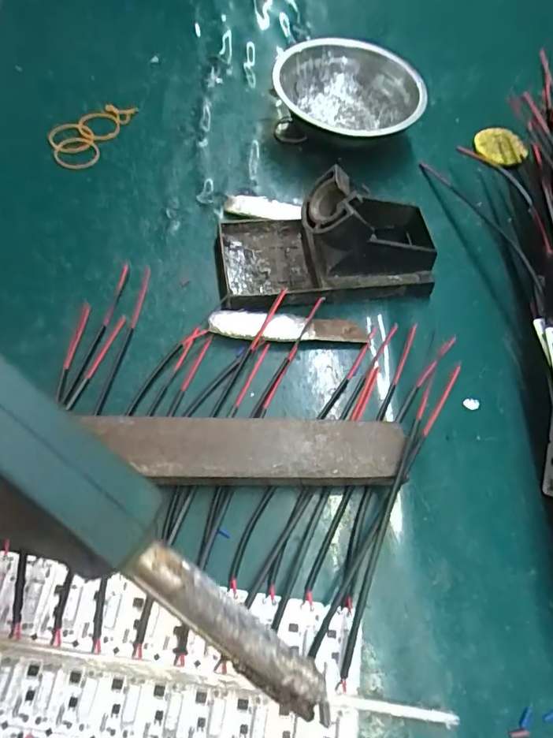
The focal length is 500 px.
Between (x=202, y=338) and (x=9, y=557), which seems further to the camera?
(x=202, y=338)

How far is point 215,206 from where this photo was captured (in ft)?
1.270

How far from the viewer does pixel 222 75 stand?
465 mm

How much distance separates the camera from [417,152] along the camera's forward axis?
0.432m

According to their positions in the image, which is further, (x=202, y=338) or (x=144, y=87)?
(x=144, y=87)

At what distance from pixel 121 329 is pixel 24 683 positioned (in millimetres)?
197

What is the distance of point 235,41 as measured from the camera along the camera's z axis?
0.501 metres

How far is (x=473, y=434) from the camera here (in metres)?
0.314

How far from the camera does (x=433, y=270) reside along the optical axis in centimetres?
36.5

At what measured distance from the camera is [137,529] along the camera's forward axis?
5.62 inches

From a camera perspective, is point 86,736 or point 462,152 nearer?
point 86,736

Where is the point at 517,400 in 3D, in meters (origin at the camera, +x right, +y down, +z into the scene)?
(0.159, 0.020, 0.327)

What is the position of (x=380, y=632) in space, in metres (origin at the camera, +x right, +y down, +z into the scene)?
(0.053, 0.136, 0.257)

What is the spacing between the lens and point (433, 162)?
438 mm

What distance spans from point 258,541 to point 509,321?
9.23 inches

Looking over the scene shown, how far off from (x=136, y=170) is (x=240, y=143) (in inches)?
3.75

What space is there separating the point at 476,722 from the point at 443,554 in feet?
0.251

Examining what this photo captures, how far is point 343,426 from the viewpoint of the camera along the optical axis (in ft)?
0.948

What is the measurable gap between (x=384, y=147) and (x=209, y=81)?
0.572 ft

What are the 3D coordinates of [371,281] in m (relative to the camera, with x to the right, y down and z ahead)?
(0.066, -0.061, 0.347)

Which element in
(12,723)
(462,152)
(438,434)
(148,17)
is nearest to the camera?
(12,723)

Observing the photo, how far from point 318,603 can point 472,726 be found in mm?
89

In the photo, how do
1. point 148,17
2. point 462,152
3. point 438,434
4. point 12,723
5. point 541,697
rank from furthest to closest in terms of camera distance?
point 148,17 > point 462,152 > point 438,434 > point 541,697 > point 12,723
